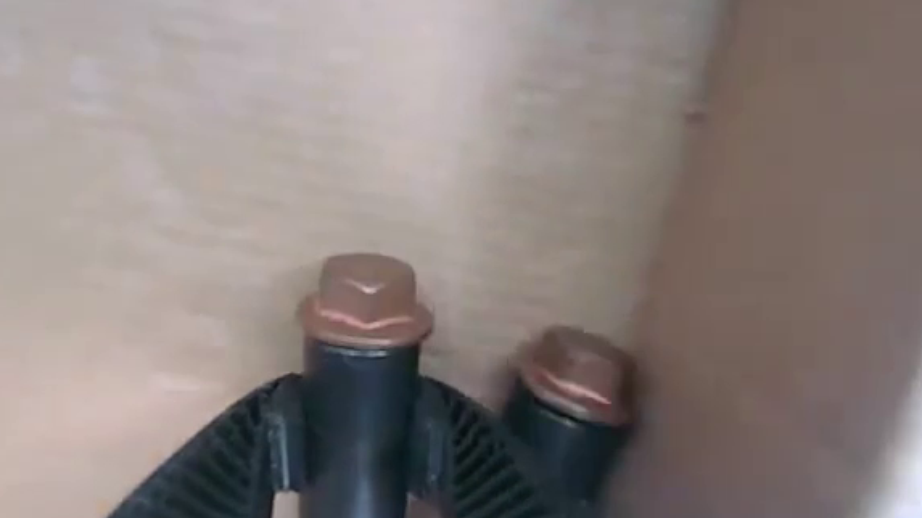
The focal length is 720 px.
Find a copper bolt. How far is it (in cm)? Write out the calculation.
Location: (576, 372)
Endpoints: (522, 355), (624, 389)
Size in the image = sqrt((624 - 522)**2 + (389 - 355)**2) = 108 px
Physical size ~ 1.8 cm
Distance = focal length * physical size / size in the image = 720 * 1.8 / 108 = 12.0 cm
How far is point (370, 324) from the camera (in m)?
0.109
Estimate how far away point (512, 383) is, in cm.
13.3
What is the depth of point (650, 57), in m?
0.124
